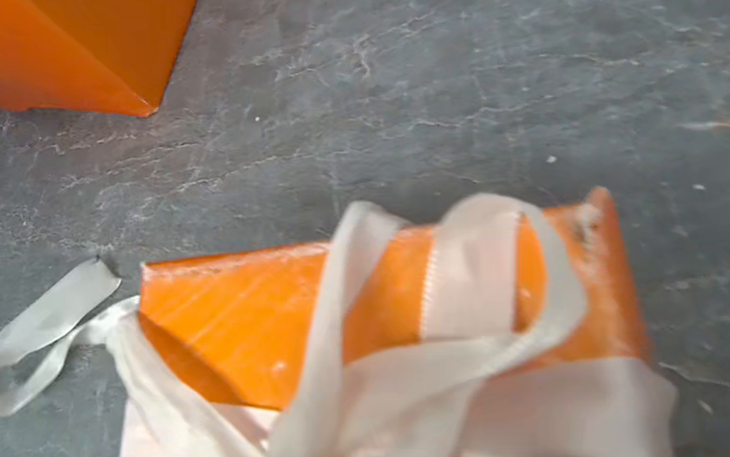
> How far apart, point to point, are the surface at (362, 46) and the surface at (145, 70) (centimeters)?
11.7 centimeters.
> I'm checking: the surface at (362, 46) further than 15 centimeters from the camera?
Yep.
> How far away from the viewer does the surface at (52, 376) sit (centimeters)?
27.1 centimeters.
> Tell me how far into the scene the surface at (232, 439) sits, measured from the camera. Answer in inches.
5.5 inches.
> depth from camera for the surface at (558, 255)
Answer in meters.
0.130 meters.
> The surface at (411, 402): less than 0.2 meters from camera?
Yep.
